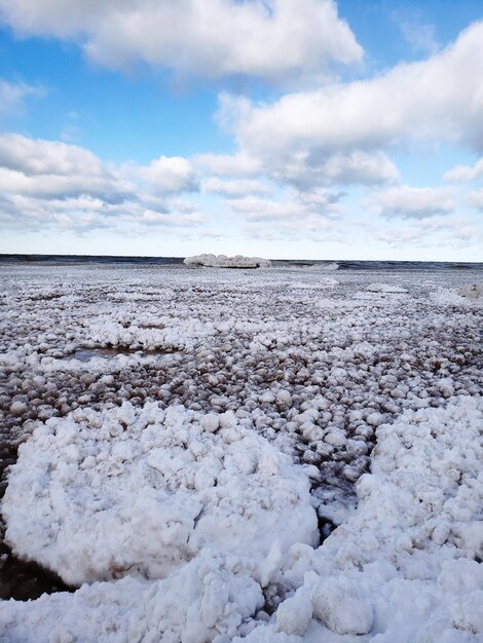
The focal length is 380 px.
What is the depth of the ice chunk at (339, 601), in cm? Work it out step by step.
Edge pixels: (313, 606), (373, 607)
Physical size: about 22.1 cm
Size in the image = sqrt((373 - 313)^2 + (607 - 606)^2) = 60 px
Depth = focal length * physical size / size in the image = 380 * 22.1 / 60 = 140.0 cm
